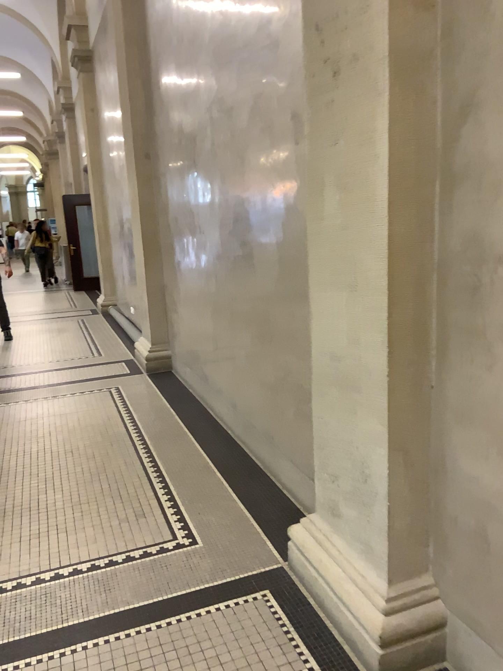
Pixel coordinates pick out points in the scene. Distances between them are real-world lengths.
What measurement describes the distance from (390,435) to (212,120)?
8.51 ft

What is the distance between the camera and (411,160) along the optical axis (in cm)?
166

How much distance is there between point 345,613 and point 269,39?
250 cm

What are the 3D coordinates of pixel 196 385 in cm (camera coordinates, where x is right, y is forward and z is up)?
(-49, 489, -45)

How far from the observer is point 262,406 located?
3377 mm

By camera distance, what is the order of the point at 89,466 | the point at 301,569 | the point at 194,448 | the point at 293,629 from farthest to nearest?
the point at 194,448
the point at 89,466
the point at 301,569
the point at 293,629

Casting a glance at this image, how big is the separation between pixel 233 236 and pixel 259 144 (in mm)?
710

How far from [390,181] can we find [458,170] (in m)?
0.19

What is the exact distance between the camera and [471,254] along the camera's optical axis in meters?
1.58

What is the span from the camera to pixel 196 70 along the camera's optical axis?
3846 mm

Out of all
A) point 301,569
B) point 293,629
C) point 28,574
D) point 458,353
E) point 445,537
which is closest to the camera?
point 458,353

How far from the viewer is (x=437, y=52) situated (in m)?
1.61

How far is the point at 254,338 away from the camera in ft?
11.1

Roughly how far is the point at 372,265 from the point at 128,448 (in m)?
2.64

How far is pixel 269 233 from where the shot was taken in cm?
298

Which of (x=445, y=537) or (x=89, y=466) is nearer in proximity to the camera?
(x=445, y=537)

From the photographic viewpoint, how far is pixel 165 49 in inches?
176

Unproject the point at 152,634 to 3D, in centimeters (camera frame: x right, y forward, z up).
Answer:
(-38, 212, -114)

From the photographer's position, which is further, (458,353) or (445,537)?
(445,537)

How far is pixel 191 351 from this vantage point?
16.2 feet

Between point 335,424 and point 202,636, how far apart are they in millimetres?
938

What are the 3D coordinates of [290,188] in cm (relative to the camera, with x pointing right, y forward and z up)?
(18, 269, 70)

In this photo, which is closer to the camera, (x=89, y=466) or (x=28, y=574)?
(x=28, y=574)
